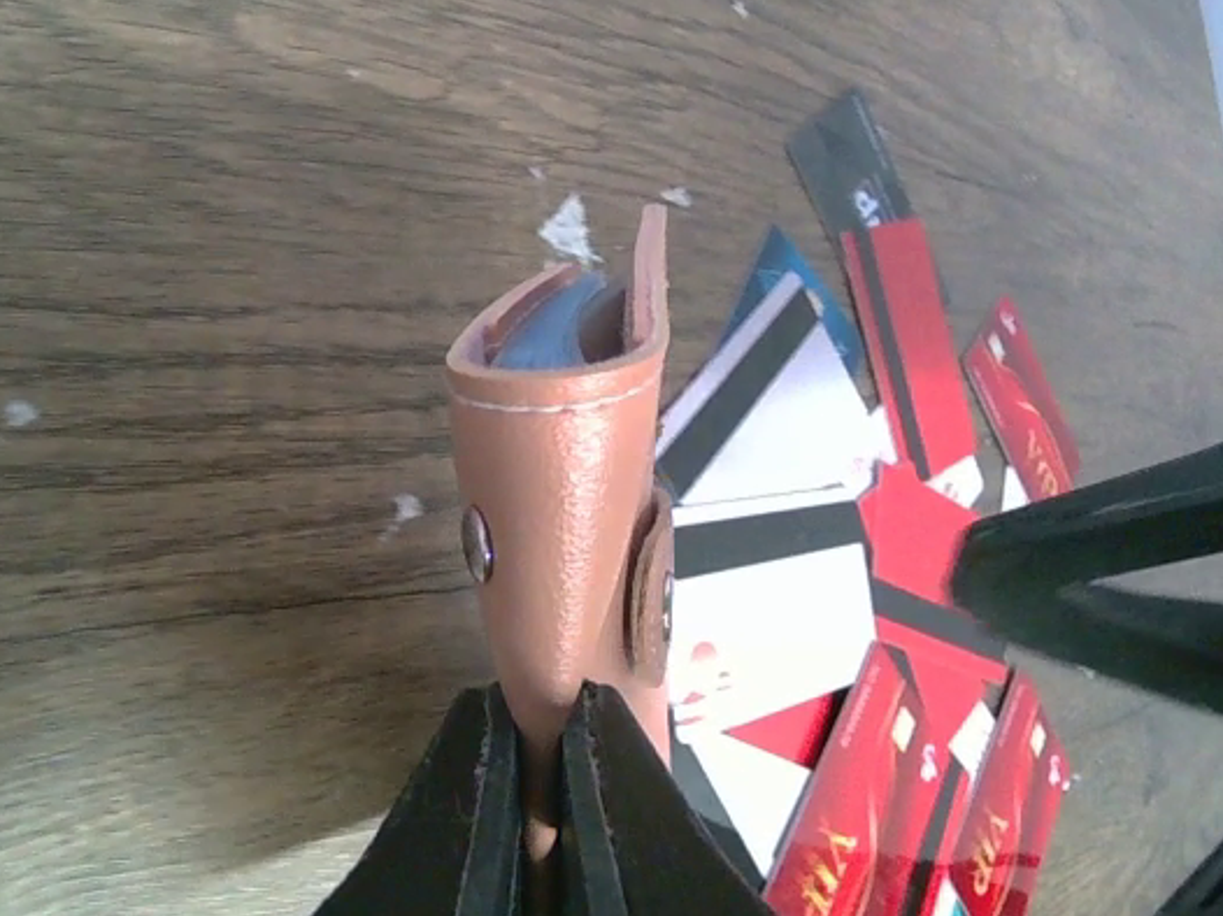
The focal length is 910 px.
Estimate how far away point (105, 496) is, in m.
0.142
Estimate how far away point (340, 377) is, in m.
0.171
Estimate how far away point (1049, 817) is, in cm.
32.2
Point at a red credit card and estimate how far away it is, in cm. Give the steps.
Position in the image: (889, 261)
Edge pixels: (880, 227), (941, 470)
Apparent size = sqrt((941 - 880)**2 + (470 - 227)**2) = 251 px
Real size ~ 8.5 cm
Depth = focal length * real size / apparent size = 910 * 8.5 / 251 = 30.8 cm
